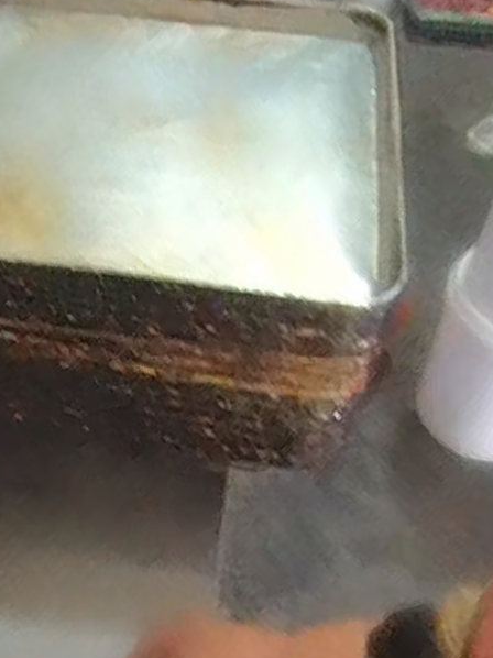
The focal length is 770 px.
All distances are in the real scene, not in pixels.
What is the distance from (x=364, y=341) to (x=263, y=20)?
40.3cm

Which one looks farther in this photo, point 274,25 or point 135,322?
point 274,25

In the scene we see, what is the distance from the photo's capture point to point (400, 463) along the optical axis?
1.604m

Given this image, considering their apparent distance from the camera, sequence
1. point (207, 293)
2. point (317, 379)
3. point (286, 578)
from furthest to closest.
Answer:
point (286, 578) > point (317, 379) > point (207, 293)

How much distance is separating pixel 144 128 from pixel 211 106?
0.067m

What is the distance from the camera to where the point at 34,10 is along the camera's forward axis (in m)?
0.742

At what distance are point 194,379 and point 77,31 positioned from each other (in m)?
0.383

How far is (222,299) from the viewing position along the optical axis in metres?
0.485

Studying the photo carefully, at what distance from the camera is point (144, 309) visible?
0.499m

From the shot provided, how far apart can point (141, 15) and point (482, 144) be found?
23.40 inches

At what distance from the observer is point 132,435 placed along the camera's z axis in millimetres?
602

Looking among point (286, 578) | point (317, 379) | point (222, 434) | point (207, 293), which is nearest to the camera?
point (207, 293)

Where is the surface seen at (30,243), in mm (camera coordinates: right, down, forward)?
(-149, -59, 524)

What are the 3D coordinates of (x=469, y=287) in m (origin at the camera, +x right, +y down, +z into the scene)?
(0.396, -0.073, 1.430)

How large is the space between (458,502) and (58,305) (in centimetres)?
131.7

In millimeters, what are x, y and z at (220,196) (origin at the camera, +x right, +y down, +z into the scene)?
(-20, -100, 586)

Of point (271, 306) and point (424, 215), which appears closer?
point (271, 306)

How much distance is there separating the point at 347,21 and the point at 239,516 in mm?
915

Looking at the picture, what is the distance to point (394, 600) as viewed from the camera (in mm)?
1479

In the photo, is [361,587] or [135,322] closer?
[135,322]

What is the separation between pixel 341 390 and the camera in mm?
547

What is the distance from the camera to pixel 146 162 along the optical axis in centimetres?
60.1

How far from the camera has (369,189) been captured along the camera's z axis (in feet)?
1.994
